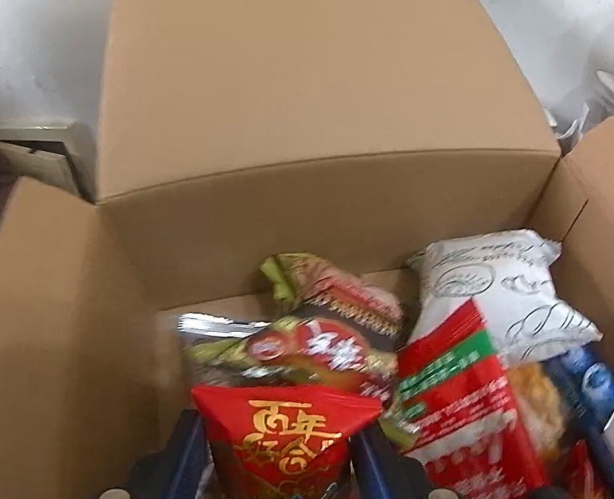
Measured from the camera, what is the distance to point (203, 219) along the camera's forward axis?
177 mm

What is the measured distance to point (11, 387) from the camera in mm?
85

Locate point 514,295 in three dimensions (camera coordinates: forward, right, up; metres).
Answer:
(0.146, 0.083, -0.015)

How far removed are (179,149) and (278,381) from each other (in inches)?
4.08

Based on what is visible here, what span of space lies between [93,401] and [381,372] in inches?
3.94

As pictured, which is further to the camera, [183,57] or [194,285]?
[194,285]

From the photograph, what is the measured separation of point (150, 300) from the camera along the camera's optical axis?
198 millimetres

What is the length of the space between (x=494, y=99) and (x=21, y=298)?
0.740 feet

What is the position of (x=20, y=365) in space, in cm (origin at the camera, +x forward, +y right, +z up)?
(9.1, -8.1, -3.0)

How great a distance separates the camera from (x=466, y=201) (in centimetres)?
20.3

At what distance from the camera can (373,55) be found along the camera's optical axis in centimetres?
18.8

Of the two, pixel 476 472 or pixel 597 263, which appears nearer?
pixel 476 472

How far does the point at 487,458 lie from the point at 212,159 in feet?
0.510

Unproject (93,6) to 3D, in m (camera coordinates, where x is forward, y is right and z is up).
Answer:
(0.403, -0.259, 0.326)

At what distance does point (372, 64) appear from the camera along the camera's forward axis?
187mm

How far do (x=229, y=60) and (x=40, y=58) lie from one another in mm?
530

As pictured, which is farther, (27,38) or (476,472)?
(27,38)

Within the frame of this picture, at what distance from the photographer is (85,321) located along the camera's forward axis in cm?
12.4

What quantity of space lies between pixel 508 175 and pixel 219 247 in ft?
0.500

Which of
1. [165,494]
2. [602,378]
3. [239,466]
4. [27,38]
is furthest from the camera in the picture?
[27,38]

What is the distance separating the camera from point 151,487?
7.0cm

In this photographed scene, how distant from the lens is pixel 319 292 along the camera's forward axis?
157 mm

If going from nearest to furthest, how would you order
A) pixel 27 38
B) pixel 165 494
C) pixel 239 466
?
pixel 165 494, pixel 239 466, pixel 27 38
